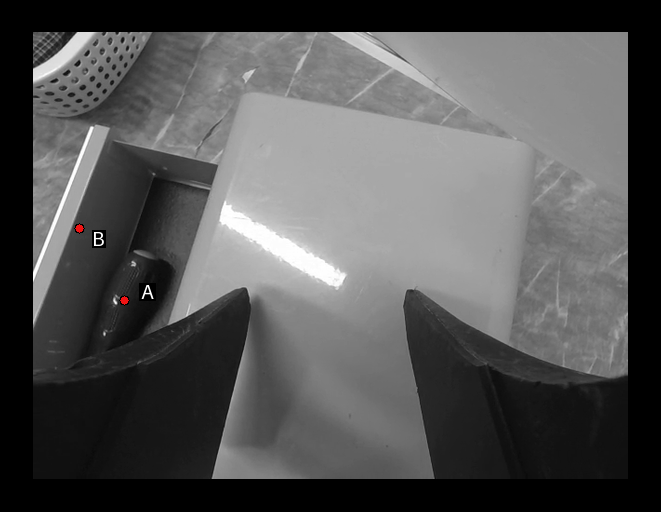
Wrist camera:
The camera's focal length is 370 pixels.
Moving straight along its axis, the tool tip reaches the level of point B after 6.9 centimetres.
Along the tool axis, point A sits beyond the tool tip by 4.6 centimetres.
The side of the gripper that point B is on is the left.
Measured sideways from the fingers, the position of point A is 13.5 centimetres left.
